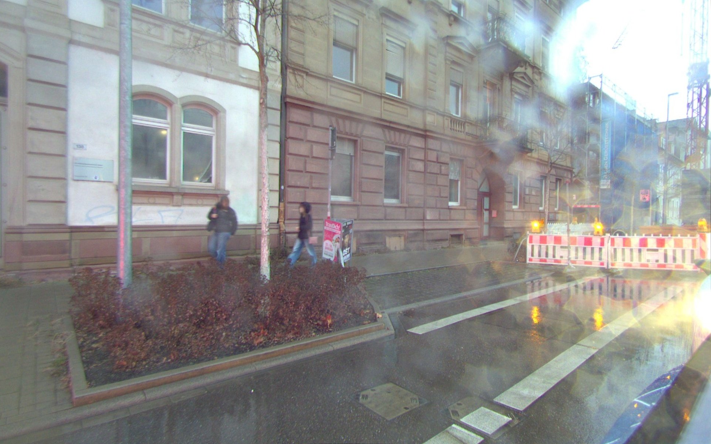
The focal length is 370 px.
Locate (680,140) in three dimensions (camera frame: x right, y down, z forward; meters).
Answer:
(41.84, -10.14, 47.86)

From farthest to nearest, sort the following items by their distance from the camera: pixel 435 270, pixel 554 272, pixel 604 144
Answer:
pixel 604 144 > pixel 554 272 > pixel 435 270

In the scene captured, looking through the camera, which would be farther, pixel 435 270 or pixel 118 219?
pixel 435 270

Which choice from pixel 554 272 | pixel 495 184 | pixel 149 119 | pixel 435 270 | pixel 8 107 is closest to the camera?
pixel 8 107

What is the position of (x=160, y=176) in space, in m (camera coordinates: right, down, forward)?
(-4.44, -1.00, 8.30)

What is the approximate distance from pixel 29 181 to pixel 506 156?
56.9ft

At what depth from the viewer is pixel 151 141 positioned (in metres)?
8.16

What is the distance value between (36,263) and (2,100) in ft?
9.80

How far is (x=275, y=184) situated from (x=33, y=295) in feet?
17.7

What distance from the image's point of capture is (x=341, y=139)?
11.5 metres

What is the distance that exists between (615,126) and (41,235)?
28943 millimetres

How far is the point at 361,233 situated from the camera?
1186 centimetres

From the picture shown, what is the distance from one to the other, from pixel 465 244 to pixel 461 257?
4.02 metres

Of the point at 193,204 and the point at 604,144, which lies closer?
the point at 193,204

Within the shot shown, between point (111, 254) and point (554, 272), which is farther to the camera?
point (554, 272)

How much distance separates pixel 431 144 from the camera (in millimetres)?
13965

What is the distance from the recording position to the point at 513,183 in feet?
59.9

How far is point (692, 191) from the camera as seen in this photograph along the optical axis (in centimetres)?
2822

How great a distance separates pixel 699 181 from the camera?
27.8 meters

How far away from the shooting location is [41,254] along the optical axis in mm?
6764

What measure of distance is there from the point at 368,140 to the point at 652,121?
99.3 ft

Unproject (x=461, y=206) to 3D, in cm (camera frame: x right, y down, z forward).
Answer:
(440, -62, 1534)

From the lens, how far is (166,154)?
8.33 m
